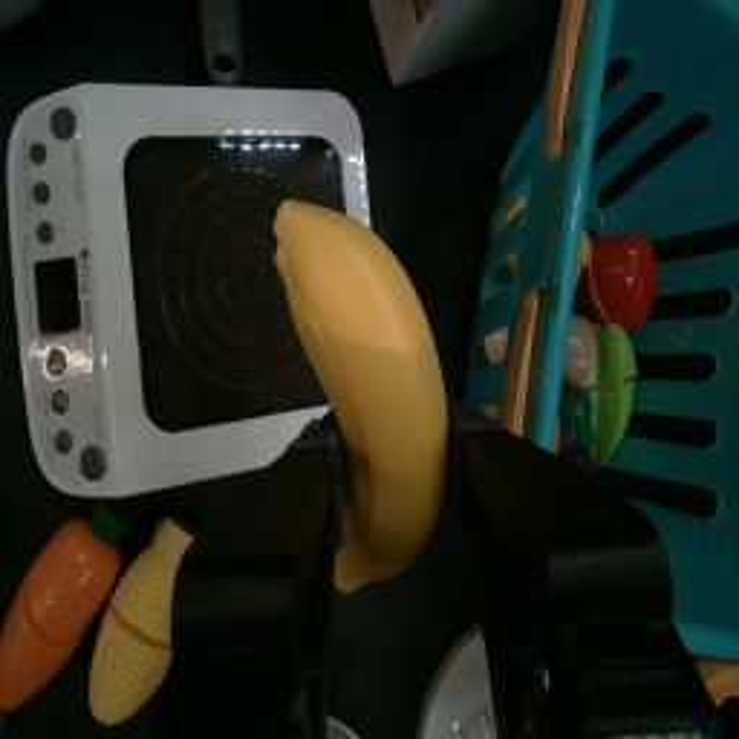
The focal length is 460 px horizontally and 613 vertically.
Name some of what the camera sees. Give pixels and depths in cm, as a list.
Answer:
- white scale (203, 275): 23.9 cm

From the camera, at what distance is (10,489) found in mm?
223

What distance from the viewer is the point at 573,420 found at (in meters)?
0.286

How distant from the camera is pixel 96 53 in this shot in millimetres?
240

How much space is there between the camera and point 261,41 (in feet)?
0.873

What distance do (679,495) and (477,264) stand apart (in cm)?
16.0

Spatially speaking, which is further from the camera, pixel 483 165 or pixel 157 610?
pixel 483 165

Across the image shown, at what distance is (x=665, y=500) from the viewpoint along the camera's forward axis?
27.0 cm

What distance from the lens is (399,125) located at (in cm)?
29.5

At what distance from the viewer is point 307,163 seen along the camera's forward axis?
0.846 ft

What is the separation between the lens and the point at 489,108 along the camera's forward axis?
0.319 meters

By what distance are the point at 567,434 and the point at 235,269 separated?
21.4 centimetres

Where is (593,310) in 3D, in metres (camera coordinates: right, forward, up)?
(0.144, 0.294, 0.028)

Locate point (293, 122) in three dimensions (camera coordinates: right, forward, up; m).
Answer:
(-0.045, 0.255, 0.104)

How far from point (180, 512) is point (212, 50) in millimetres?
189

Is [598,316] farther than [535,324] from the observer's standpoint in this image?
Yes

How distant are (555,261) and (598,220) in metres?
0.172
